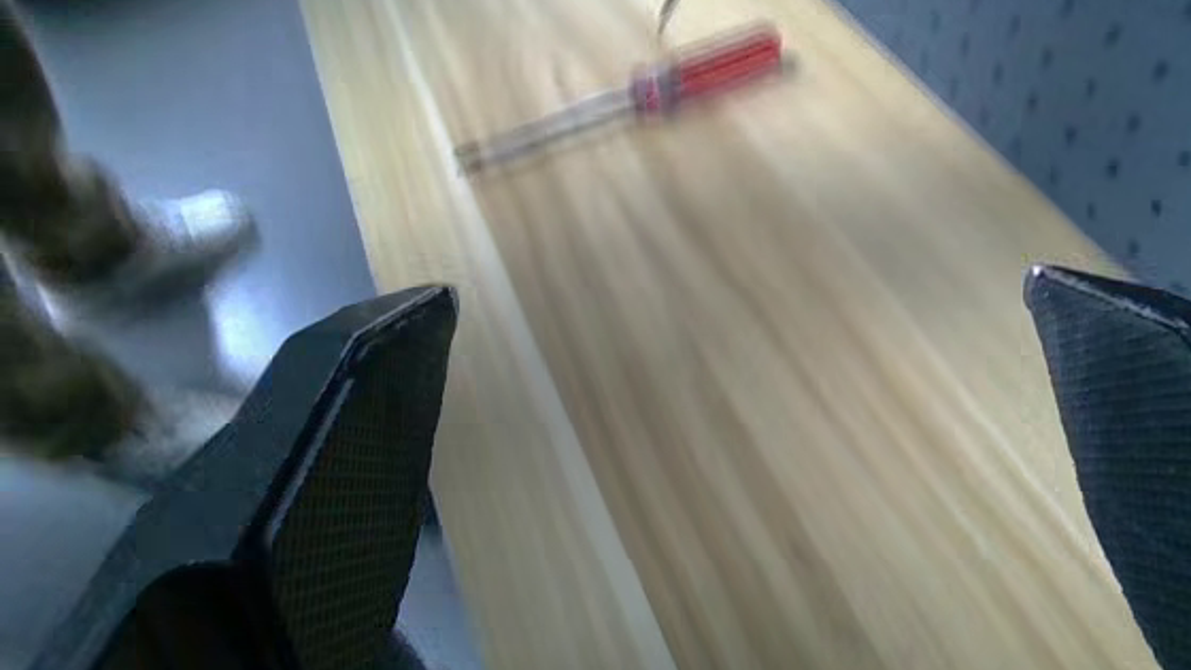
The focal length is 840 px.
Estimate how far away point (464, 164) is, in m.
0.401
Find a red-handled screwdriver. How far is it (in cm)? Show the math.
Position in the image: (715, 67)
Opposite edges: (459, 162), (780, 42)
Size in the image = √((780 - 459)² + (162 - 42)²) = 343 px
Physical size ≈ 18.3 cm
Distance from the camera = focal length × physical size / size in the image = 840 × 18.3 / 343 = 44.8 cm
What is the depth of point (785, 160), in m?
0.399
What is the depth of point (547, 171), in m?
0.400
